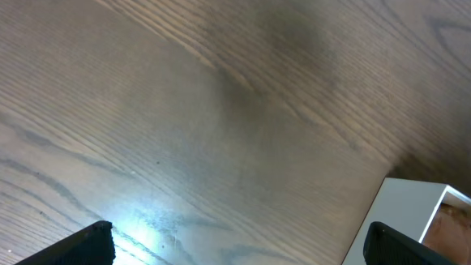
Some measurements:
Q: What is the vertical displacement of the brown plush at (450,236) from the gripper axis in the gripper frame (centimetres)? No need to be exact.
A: 16 centimeters down.
